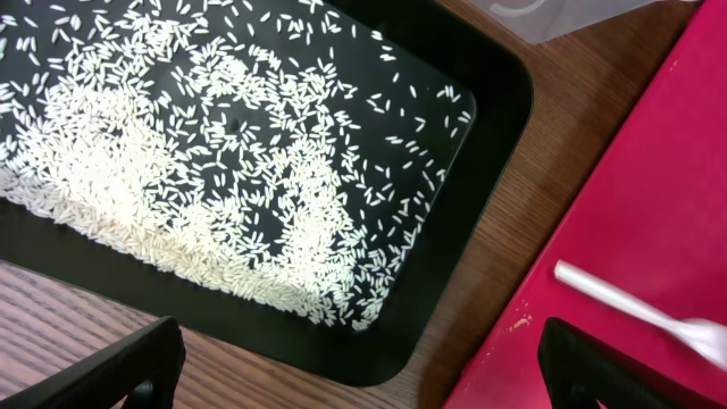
1. Within 40 millimeters, is the end effector aimed at the black tray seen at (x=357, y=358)?
No.
2. Where along the depth axis is the black tray, counting from the camera (mm)? Reply in plain English.
The z-distance from the camera to the black tray is 207 millimeters.
3. How far ahead along the tool axis is the spoon from the TCP (mm)? Reply in plain English.
Moving straight along its axis, the tool tip reaches the level of the spoon after 132 millimeters.
4. lateral offset of the spoon from the gripper fingers (mm)? Reply in plain English.
The lateral move that lines the hand up with the spoon is 250 millimeters to the right.
